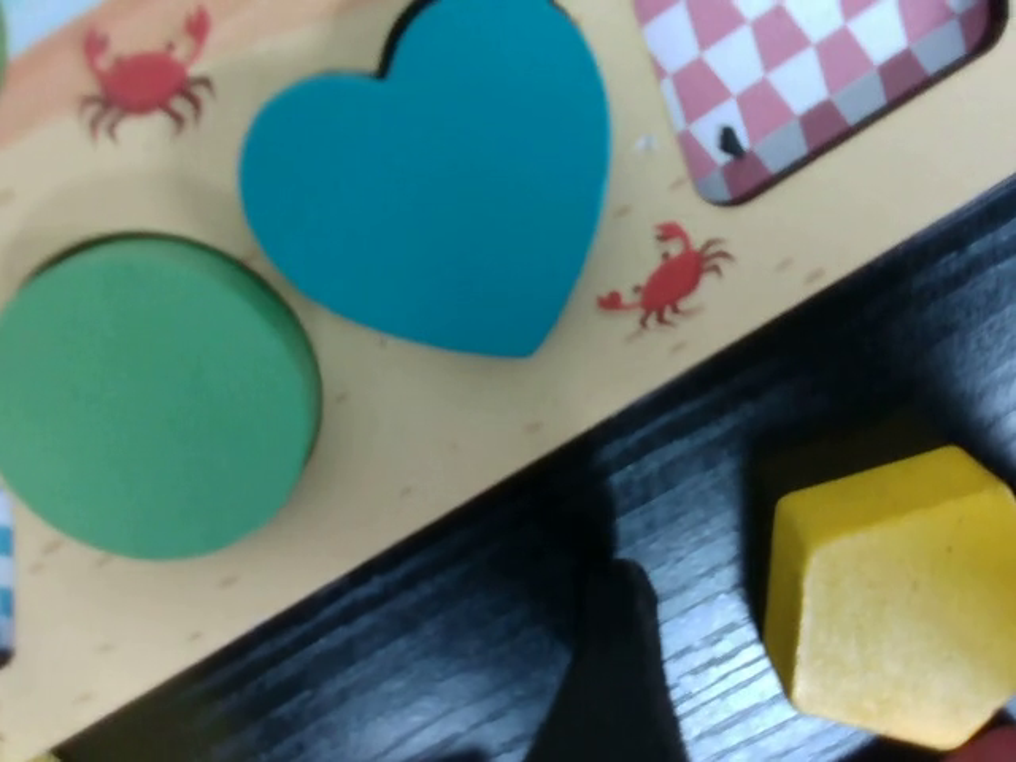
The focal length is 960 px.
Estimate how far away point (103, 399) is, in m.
0.098
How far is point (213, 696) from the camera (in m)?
0.126
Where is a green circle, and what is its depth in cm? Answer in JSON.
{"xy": [151, 416], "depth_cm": 9.8}
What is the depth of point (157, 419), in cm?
9.9
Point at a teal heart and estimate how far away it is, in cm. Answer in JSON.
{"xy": [432, 167], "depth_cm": 9.2}
